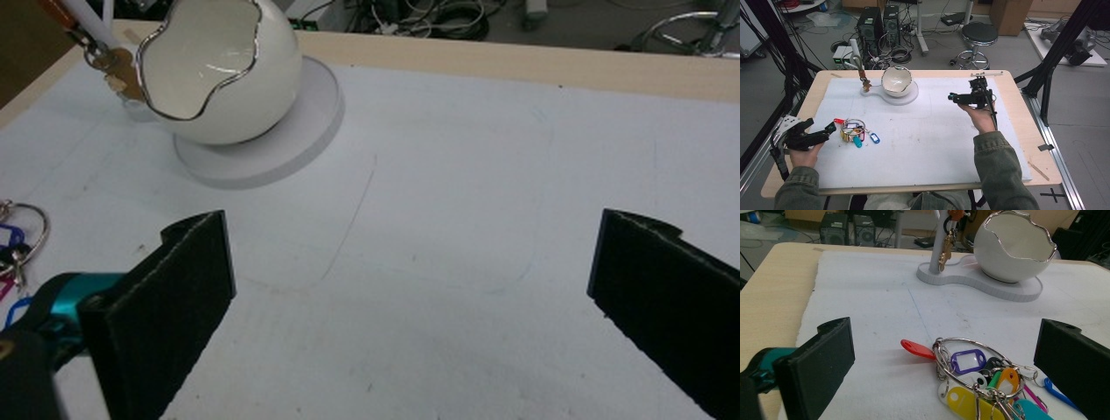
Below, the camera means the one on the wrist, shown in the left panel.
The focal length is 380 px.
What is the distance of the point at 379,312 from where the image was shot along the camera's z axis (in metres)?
0.248

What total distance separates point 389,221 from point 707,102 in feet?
0.850

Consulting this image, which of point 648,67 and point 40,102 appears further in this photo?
point 40,102

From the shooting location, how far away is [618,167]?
0.892ft

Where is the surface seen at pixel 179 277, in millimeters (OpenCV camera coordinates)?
(-36, 13, 71)

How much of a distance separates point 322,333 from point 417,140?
172 mm

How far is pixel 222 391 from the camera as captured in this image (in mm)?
239

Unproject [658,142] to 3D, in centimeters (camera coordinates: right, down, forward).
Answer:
(21.3, -4.9, 27.7)

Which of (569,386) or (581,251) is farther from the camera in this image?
(581,251)

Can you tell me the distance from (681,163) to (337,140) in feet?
0.851

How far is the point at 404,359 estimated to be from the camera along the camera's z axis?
0.229 m

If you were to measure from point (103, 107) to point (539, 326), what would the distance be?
49.8 cm

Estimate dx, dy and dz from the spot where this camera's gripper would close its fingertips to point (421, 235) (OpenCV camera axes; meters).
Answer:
(0.028, 0.012, 0.159)

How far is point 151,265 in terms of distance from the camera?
0.219 feet

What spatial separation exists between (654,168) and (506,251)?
0.404ft

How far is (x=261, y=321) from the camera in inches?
10.21

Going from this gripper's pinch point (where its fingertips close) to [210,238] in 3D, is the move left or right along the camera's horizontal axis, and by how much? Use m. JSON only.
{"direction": "left", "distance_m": 0.043}

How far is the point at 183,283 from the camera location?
72 millimetres

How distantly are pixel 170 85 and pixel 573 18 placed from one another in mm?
1499

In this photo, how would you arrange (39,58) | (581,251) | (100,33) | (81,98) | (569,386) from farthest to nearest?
(39,58) > (81,98) > (100,33) > (581,251) > (569,386)

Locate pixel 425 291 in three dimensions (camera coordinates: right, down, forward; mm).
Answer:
(36, 54, 250)

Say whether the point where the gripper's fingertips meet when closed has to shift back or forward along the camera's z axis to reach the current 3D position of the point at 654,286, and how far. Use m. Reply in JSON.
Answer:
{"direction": "back", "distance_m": 0.036}

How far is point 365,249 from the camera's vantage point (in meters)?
0.274

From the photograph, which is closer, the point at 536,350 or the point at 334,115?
the point at 536,350

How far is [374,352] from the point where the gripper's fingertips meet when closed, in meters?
0.148

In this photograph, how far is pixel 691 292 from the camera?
68mm

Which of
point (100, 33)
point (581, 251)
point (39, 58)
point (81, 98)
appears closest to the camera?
point (581, 251)
